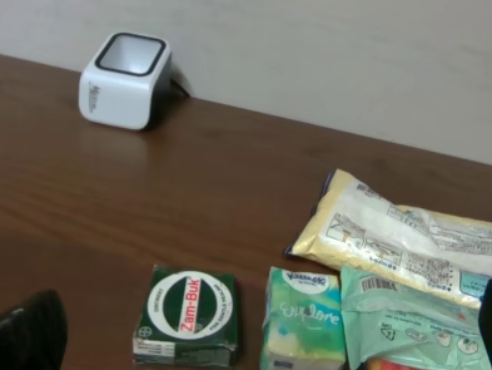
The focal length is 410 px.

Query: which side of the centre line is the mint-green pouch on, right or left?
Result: Right.
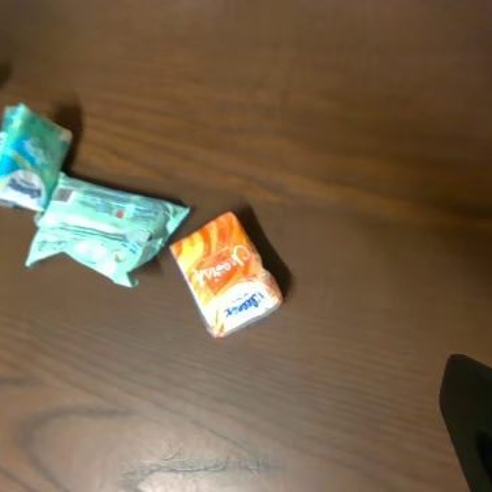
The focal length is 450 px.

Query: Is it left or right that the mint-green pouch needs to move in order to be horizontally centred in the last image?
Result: Right.
